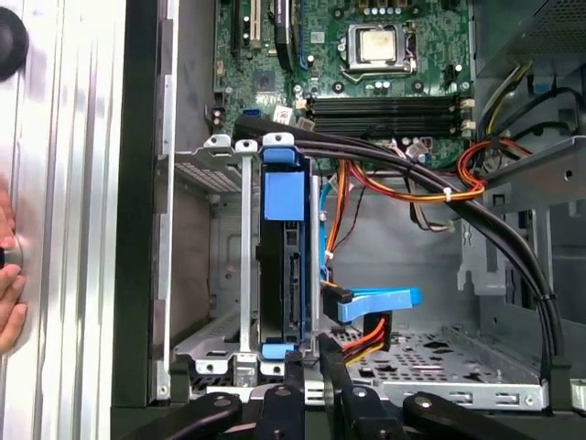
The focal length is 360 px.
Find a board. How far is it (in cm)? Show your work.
Position in the image: (251, 80)
Edges: (215, 66), (470, 66)
Size in pixels = 470 - 215 = 255 px
True size ~ 24.5 cm
Distance = focal length * true size / size in pixels = 360 * 24.5 / 255 = 34.6 cm
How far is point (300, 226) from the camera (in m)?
0.20
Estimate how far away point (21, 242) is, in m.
0.38
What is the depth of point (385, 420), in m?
0.09
